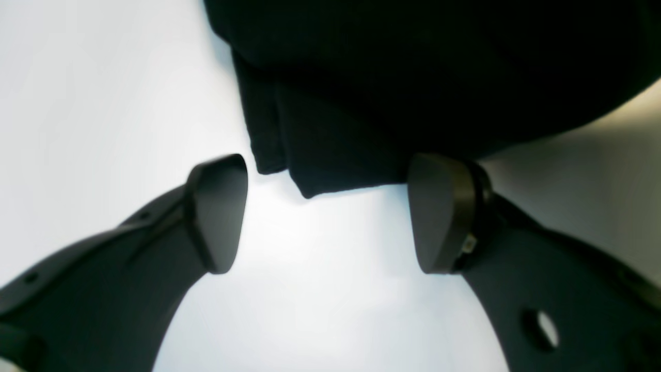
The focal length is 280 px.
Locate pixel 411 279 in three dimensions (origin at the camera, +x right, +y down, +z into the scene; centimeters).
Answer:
(3.7, 4.4, 13.6)

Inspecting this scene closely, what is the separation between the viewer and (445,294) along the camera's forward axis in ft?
0.432

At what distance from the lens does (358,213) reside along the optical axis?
144 mm

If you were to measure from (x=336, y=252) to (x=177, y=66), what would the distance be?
14.8 centimetres

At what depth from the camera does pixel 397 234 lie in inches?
5.46

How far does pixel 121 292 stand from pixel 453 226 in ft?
0.263

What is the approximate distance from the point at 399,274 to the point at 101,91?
0.229 m

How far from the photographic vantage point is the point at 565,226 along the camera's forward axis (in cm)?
13.0

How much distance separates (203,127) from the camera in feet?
0.536

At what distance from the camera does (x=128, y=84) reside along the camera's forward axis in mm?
184

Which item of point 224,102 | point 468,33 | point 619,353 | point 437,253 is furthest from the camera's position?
point 224,102

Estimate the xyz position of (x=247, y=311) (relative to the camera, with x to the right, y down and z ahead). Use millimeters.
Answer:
(-50, 69, 157)

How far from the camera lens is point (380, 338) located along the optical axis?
137 mm

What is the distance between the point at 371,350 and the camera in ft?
0.450

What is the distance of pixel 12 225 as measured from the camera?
217 mm

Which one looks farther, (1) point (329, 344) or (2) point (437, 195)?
(1) point (329, 344)

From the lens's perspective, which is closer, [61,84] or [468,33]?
[468,33]

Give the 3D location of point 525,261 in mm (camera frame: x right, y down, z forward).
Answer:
(44, 17, 65)

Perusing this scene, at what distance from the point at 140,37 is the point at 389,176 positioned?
7.43 inches

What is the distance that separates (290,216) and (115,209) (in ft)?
0.405

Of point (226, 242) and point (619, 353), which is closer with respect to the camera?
point (619, 353)

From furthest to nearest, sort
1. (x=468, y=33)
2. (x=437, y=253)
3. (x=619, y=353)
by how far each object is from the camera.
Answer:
(x=468, y=33)
(x=437, y=253)
(x=619, y=353)

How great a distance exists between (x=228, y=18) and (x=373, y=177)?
0.322 ft
